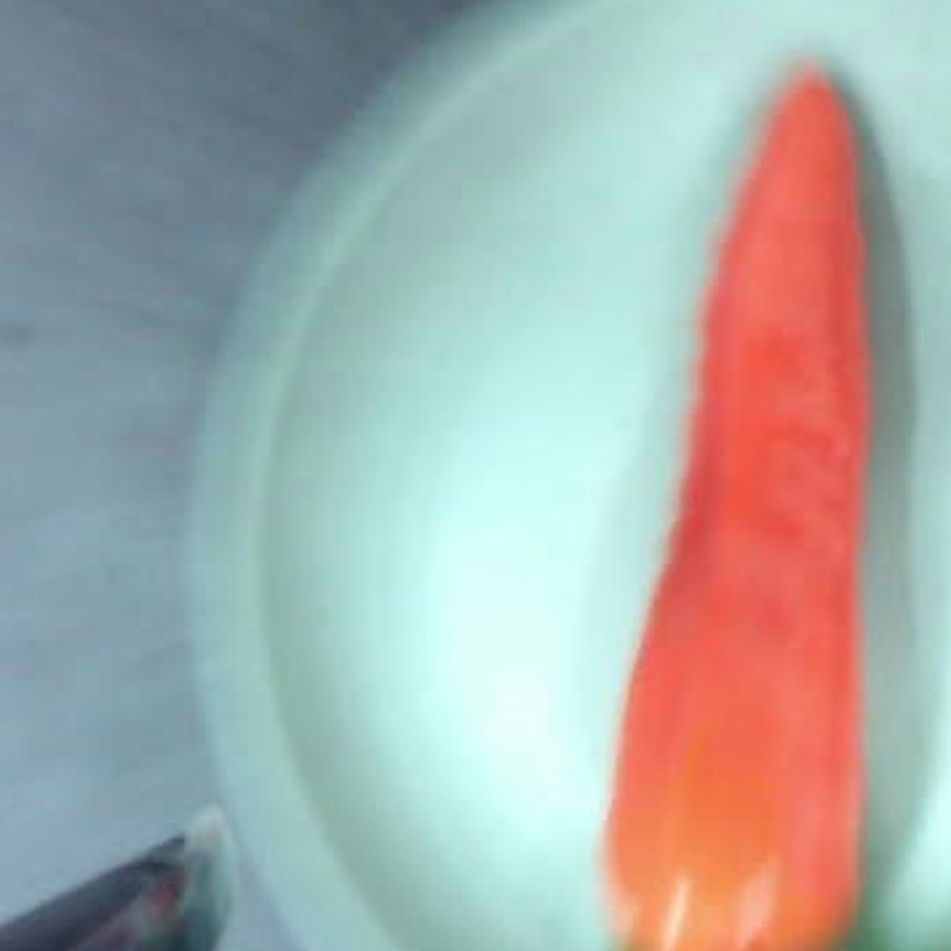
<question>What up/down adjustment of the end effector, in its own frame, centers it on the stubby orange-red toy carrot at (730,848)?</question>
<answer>0.8 inches down</answer>
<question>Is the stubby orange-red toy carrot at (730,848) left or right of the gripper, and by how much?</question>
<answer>0.4 inches right</answer>
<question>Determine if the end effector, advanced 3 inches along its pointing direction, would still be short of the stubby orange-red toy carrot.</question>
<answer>no</answer>
